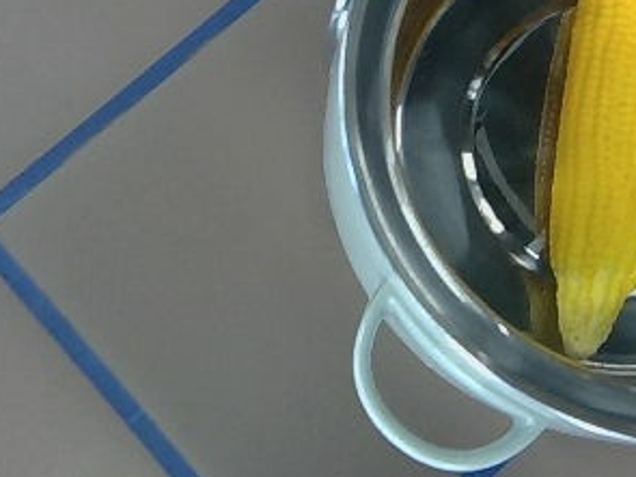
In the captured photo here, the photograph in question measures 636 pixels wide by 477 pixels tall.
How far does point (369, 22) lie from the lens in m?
0.349

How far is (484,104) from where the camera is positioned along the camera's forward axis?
1.446ft

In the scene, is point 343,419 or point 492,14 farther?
point 343,419

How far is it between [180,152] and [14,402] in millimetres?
136

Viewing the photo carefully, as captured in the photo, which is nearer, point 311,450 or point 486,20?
point 486,20

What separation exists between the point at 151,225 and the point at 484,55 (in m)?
0.174

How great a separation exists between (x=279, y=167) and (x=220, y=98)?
0.044 metres

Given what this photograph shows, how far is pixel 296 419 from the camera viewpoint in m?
0.467

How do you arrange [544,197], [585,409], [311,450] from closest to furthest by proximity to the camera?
[585,409] → [544,197] → [311,450]

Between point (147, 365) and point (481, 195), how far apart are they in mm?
172

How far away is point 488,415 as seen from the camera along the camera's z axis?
0.467 metres

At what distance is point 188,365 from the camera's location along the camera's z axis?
0.469 meters

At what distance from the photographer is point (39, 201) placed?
476 mm

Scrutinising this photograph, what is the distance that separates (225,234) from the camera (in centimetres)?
47.5

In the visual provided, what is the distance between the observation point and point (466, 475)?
1.524 feet

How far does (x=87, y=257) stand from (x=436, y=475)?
190mm

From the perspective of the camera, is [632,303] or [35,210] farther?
[35,210]

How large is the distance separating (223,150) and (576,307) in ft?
0.596

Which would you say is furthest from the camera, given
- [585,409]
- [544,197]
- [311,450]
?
[311,450]

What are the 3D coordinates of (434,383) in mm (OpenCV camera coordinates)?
(54, 66, 468)

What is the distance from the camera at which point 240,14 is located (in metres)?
0.484

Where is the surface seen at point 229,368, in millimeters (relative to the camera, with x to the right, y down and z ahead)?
(-40, 59, 469)

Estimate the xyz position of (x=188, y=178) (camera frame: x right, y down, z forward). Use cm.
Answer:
(-6.1, -2.9, 47.7)
